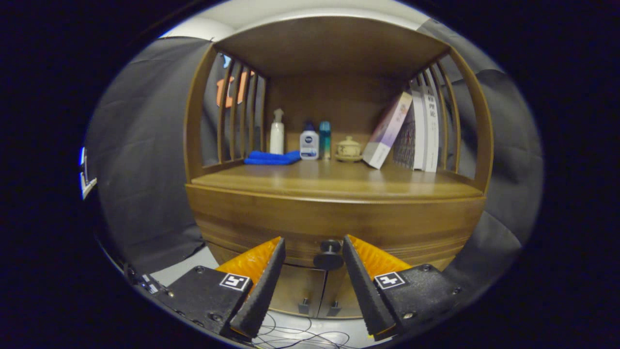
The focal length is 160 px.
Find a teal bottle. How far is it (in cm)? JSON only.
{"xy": [324, 139], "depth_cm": 47.9}
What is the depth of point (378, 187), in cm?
20.7
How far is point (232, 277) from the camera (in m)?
0.063
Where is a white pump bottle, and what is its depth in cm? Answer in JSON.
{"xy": [276, 134], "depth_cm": 48.5}
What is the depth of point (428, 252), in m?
0.178
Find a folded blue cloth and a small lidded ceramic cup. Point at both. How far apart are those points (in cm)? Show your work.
Folded blue cloth: pixel (272, 157), depth ~ 40.8 cm
Small lidded ceramic cup: pixel (348, 150), depth ~ 42.9 cm
Gap in the image plane ~ 21.0 cm
Depth gap = 42.9 - 40.8 = 2.1 cm
Total distance = sqrt(gap in the image plane**2 + depth gap**2) = sqrt(21.0**2 + 2.1**2) = 21.1 cm
